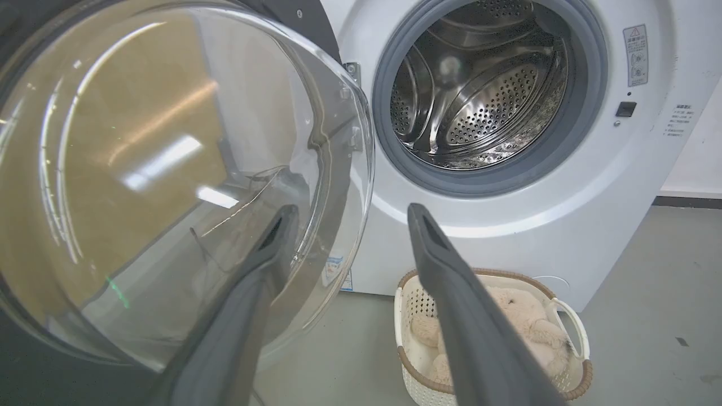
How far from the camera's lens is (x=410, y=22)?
0.38 metres

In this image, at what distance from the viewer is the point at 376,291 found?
2.212ft

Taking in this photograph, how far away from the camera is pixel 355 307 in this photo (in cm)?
69.5

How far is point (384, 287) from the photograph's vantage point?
2.173ft

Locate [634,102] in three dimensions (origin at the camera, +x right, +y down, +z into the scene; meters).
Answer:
(0.403, -0.138, 0.382)

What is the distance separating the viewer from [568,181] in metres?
0.47

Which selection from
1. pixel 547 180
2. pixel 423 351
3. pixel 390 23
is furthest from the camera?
pixel 423 351

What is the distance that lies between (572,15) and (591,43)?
49 millimetres

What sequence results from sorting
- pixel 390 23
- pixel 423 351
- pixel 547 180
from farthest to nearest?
pixel 423 351 → pixel 547 180 → pixel 390 23

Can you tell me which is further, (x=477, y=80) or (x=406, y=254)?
(x=477, y=80)

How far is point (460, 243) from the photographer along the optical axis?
1.799 feet

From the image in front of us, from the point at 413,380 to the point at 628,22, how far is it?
0.59 metres

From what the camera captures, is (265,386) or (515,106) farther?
(515,106)

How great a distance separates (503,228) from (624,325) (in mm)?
421

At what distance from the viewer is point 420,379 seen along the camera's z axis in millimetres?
402

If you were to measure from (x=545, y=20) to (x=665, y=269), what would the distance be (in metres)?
0.84

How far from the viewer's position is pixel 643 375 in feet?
1.68

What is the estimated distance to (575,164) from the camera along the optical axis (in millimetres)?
450

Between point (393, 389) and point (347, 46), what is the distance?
62.2 cm

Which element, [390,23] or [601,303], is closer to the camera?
[390,23]

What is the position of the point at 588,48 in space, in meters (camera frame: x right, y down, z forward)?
(0.311, -0.202, 0.357)

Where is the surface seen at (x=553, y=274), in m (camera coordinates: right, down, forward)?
(0.398, 0.159, 0.556)

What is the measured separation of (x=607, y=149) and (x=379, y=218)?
397mm
